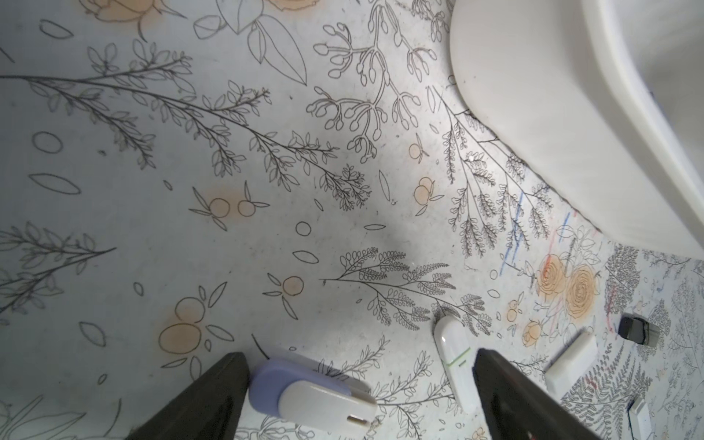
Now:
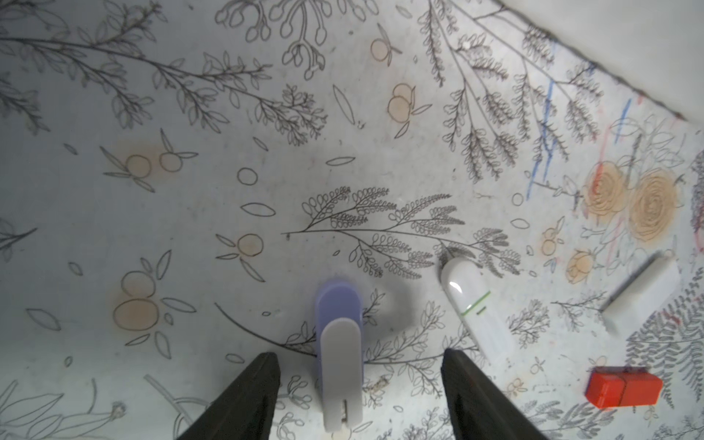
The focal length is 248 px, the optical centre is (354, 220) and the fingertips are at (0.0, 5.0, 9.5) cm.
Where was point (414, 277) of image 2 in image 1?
[414, 328]
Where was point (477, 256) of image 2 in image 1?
[461, 316]
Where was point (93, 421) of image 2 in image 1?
out of view
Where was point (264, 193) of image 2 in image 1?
[313, 244]
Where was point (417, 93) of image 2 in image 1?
[435, 185]
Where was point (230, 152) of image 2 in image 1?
[294, 207]
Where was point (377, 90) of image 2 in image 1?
[408, 178]
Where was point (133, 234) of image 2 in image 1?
[198, 264]
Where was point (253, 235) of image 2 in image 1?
[297, 277]
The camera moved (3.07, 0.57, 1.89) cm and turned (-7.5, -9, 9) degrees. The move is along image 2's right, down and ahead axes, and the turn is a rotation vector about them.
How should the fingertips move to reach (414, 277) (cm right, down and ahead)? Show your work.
Match in image 1: (414, 328)
Lens distortion: small
With the camera's turn undone = (414, 328) rotated by (7.5, 9, -9) degrees = (468, 283)
Parallax in x = 468 − 414 = 54 px
Pixels from centre = 468 − 354 = 114 px
Depth = (focal length × move right − pixels from centre × move ahead) ÷ parallax = (248 × 3.07 − 114 × 1.89) ÷ 54 = (761.36 − 215.46) ÷ 54 = 545.9 ÷ 54 = 10.1 cm
Right of the camera = (x − centre x) × depth ÷ focal length = (414 − 354) × 10.1 ÷ 248 = 2.4 cm
Down from the camera = (y − centre y) × depth ÷ focal length = (277 − 220) × 10.1 ÷ 248 = 2.3 cm
Offset = (right, down, depth) − fingertips = (2.4, 2.3, 10.1) − (0.0, 5.0, 9.5) = (2.4, -2.7, 0.6) cm
Between the fingers? no
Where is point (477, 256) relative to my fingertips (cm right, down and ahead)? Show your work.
Match in image 1: (461, 316)
Lens distortion: small
With the camera's turn undone = (461, 316) rotated by (7.5, 9, -9) degrees = (518, 265)
Parallax in x = 518 − 477 = 41 px
Pixels from centre = 518 − 354 = 164 px
Depth = (focal length × move right − pixels from centre × move ahead) ÷ parallax = (248 × 3.07 − 164 × 1.89) ÷ 41 = (761.36 − 309.96) ÷ 41 = 451.4 ÷ 41 = 11.0 cm
Right of the camera = (x − centre x) × depth ÷ focal length = (477 − 354) × 11.0 ÷ 248 = 5.5 cm
Down from the camera = (y − centre y) × depth ÷ focal length = (256 − 220) × 11.0 ÷ 248 = 1.6 cm
Offset = (right, down, depth) − fingertips = (5.5, 1.6, 11.0) − (0.0, 5.0, 9.5) = (5.5, -3.4, 1.5) cm
Between the fingers? no
